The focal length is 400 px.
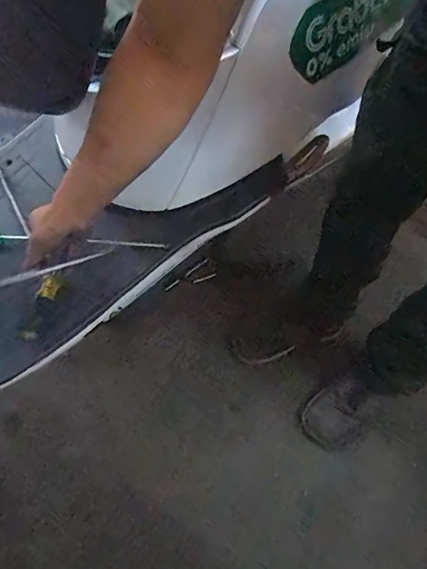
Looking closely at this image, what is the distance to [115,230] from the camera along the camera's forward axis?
623mm

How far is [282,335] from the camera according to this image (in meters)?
0.938

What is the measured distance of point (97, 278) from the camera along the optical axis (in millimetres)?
625

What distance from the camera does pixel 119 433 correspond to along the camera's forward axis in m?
0.868

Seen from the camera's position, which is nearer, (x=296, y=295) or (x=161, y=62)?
(x=161, y=62)

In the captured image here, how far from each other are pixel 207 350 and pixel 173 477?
280mm

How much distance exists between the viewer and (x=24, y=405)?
80.5cm

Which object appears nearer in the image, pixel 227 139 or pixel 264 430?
pixel 227 139

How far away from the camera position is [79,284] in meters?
0.620

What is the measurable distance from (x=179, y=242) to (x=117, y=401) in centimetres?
42.9

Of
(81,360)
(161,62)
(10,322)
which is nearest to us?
(161,62)

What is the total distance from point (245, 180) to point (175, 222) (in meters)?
0.134

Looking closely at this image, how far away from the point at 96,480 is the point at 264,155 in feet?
2.363

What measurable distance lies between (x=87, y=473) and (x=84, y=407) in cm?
13.3

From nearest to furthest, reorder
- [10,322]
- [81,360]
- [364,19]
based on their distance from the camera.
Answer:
[364,19] < [10,322] < [81,360]

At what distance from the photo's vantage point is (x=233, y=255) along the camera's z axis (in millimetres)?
957

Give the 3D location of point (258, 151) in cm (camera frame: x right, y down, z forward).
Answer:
(7.2, -21.0, 63.1)

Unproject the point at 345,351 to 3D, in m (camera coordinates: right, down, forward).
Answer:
(0.297, 0.149, 0.895)

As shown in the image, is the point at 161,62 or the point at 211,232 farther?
the point at 211,232

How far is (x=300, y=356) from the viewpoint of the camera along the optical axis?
921mm

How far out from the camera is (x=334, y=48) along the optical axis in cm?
53.4

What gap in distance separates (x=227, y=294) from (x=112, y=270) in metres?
0.378

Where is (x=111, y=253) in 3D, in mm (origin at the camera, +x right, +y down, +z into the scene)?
(-160, -49, 625)
